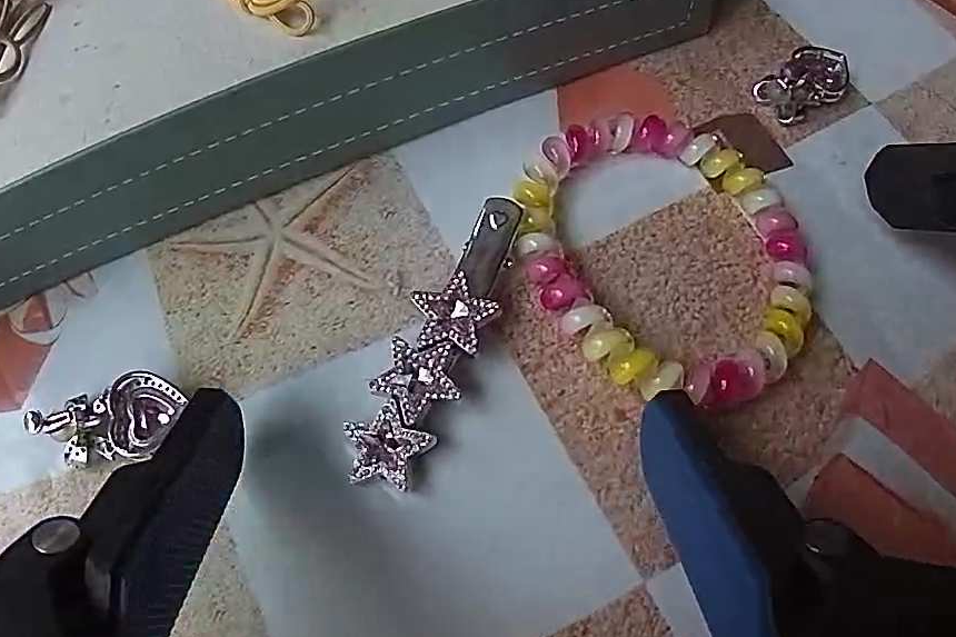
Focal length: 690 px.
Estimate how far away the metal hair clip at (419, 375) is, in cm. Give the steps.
Physical size: about 6.3 cm
Opposite edges: (367, 479), (509, 200)
Apparent size = sqrt((509 - 367)^2 + (479 - 200)^2) = 313 px
Distance = focal length * physical size / apparent size = 690 * 6.3 / 313 = 13.9 cm
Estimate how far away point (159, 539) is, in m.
0.075
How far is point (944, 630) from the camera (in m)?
0.050
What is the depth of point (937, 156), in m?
0.114
